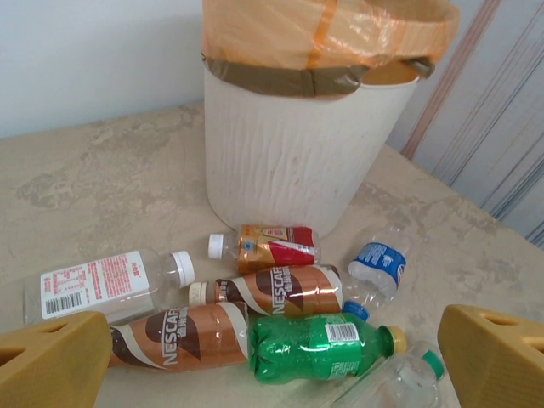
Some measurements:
To grasp the green bottle @ (x=320, y=346), what opening width is needed?
Answer: 0.058 m
Pick the farther one: the green bottle @ (x=320, y=346) or the white cap @ (x=182, y=258).
Answer: the white cap
How much distance separates the camera from the white label @ (x=72, y=289)?
Answer: 0.313 m
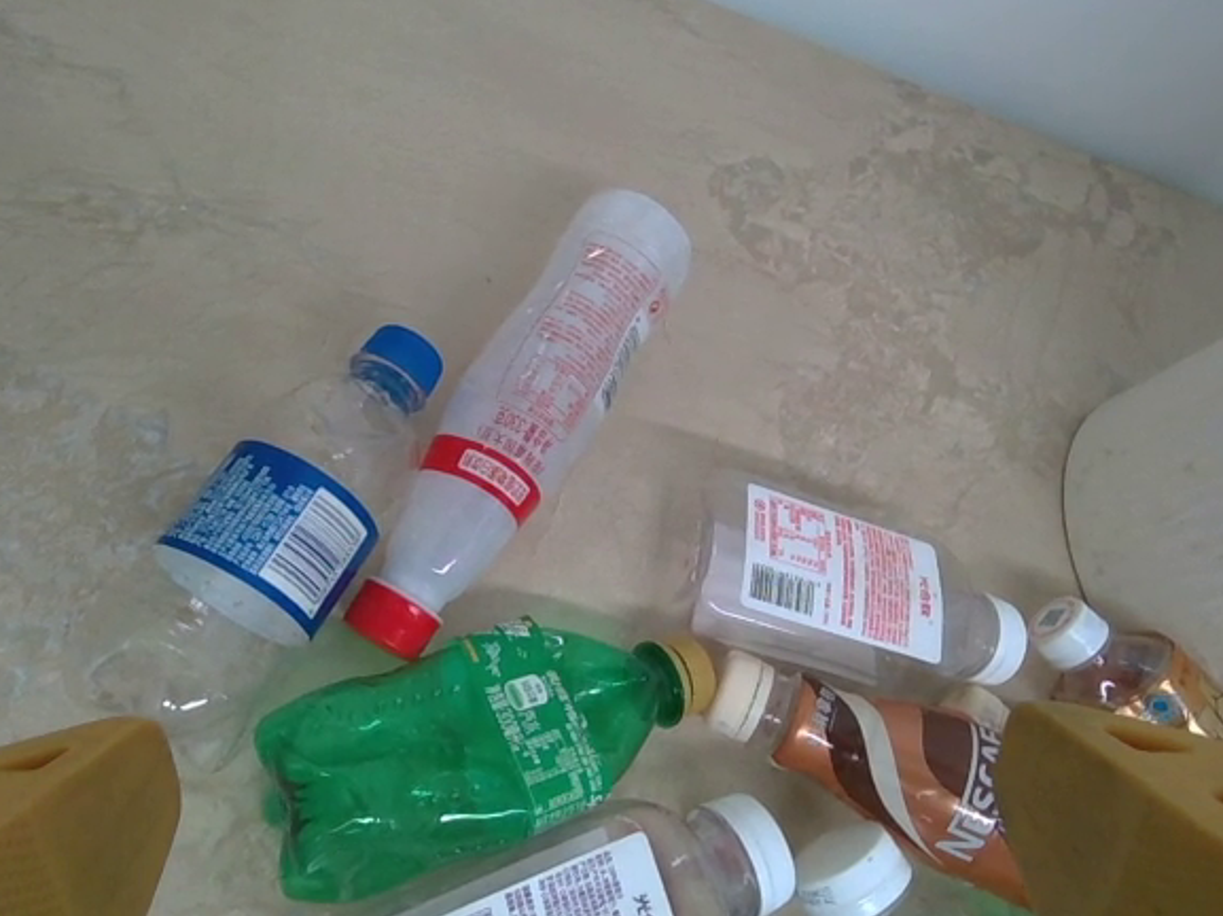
To grasp the pink-and-white labelled bottle @ (x=533, y=397), what opening width is needed?
Answer: 0.051 m
Pick the farther one: the brown bottle @ (x=910, y=766) or the green bottle @ (x=435, y=762).
Answer: the brown bottle
How much distance separates the camera from the pink-and-white labelled bottle @ (x=533, y=397)?
Answer: 0.297 m
